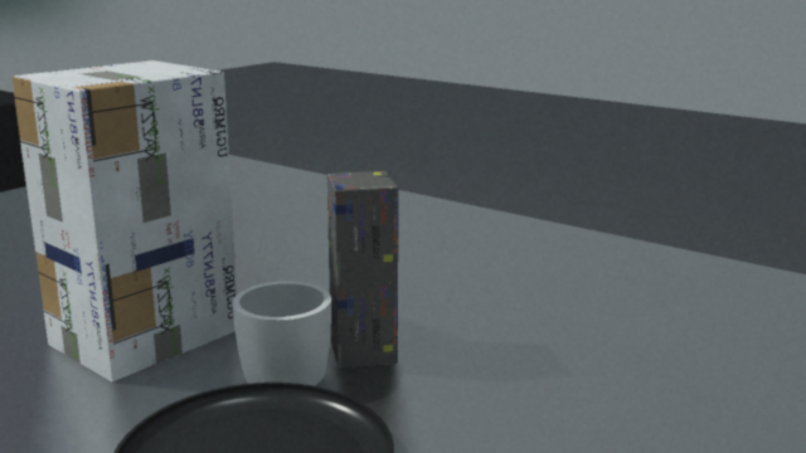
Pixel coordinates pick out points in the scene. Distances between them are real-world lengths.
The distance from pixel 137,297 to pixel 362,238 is 15.6 centimetres.
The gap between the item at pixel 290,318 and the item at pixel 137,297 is 4.5 centimetres.
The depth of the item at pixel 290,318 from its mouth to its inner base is 4.7 centimetres.
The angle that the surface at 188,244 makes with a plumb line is 0°.
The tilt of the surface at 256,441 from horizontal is 0°.
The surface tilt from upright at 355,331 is 0°.
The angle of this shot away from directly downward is 72°.
